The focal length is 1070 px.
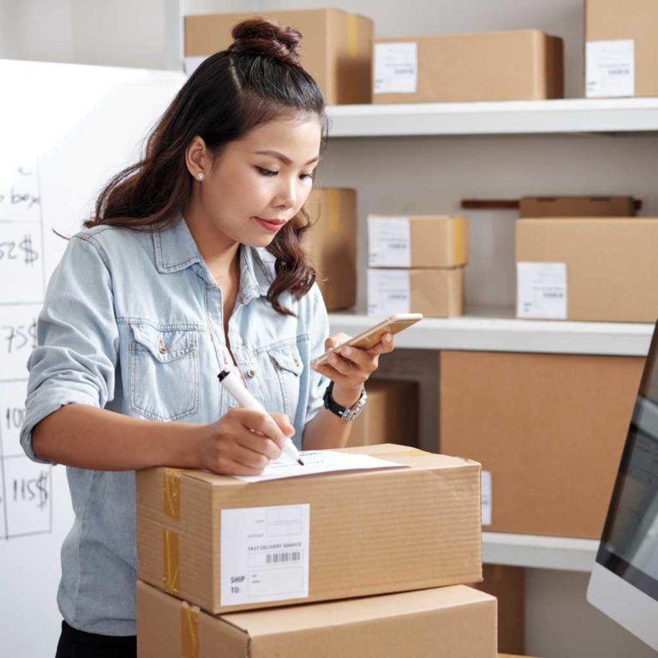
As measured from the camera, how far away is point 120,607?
1.18m

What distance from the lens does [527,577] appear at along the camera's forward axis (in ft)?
8.89

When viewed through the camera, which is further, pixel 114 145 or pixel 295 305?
pixel 114 145

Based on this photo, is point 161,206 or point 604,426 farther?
point 604,426

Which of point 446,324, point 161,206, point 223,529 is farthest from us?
point 446,324

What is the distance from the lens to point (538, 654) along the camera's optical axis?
8.93 ft

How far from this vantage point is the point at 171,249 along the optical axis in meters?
1.25

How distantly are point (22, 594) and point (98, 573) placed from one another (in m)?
0.81

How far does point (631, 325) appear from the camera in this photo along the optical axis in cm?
213

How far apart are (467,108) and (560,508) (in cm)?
85

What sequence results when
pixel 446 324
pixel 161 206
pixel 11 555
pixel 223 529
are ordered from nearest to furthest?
1. pixel 223 529
2. pixel 161 206
3. pixel 11 555
4. pixel 446 324

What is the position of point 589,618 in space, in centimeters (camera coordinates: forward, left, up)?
(267, -65, -72)

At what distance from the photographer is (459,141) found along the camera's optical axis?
264 cm

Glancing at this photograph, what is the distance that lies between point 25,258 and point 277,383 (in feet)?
2.66

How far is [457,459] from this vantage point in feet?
3.31

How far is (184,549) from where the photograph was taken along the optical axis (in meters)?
0.93

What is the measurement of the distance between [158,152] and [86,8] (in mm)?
1687

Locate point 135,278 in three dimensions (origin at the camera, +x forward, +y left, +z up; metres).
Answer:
(1.21, 0.22, 0.06)

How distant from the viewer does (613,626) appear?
266cm

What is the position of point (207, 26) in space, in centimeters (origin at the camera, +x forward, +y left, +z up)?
(233, 26, 66)

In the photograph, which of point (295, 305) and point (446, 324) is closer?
point (295, 305)

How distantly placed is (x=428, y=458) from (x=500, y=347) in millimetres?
1224

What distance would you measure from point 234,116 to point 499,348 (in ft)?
3.68
